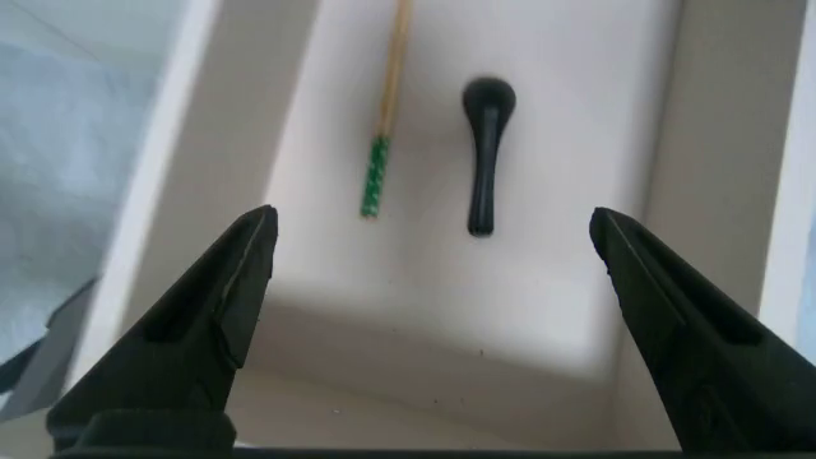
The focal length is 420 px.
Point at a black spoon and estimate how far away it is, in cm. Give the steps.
Location: (488, 97)
Edge pixels: (489, 78), (489, 233)
Apparent size = 233 - 78 = 155 px
True size ≈ 13.4 cm
Distance from the camera = focal length · true size / apparent size = 420 · 13.4 / 155 = 36.3 cm
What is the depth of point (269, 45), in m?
0.324
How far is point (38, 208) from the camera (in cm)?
82.2
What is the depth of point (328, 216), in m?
0.371
